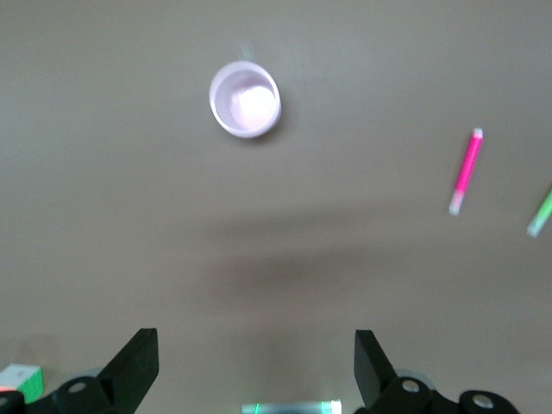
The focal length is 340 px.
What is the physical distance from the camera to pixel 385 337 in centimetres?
60.3

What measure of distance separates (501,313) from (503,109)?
0.35 m

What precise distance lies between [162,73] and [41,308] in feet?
1.59

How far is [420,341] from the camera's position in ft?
1.97

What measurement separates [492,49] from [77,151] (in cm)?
65.5

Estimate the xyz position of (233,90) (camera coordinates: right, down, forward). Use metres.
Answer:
(-0.066, -0.175, 0.485)

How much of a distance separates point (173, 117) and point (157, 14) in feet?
0.48

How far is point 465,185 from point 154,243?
1.702ft

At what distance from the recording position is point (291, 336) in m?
0.61

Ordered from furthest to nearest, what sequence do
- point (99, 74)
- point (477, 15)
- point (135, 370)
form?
point (99, 74) → point (477, 15) → point (135, 370)

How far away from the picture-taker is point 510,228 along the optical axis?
0.55m

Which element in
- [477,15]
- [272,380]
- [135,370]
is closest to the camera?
[135,370]

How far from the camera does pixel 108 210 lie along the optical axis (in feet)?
1.85

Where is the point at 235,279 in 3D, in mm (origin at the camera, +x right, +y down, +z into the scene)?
(-75, 122, 589)

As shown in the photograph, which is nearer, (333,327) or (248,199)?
(248,199)

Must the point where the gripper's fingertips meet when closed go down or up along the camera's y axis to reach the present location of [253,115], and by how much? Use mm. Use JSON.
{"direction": "up", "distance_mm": 206}

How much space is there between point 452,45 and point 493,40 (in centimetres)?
5.7

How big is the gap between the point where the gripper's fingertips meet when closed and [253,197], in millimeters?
396

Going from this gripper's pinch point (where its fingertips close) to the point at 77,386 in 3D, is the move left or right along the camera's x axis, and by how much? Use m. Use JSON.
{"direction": "left", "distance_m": 0.052}

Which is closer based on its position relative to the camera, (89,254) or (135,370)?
(135,370)

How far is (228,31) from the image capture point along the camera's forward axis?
48.7 cm

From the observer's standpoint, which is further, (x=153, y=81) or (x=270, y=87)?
(x=153, y=81)

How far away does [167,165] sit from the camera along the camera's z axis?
542 mm

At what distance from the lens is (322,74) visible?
0.50 m

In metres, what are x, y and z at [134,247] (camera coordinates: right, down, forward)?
(-0.252, 0.065, 0.581)

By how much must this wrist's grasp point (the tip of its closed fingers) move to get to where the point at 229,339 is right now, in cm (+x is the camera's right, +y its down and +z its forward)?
(-8.0, 17.7, 45.6)

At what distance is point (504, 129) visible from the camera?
0.51m
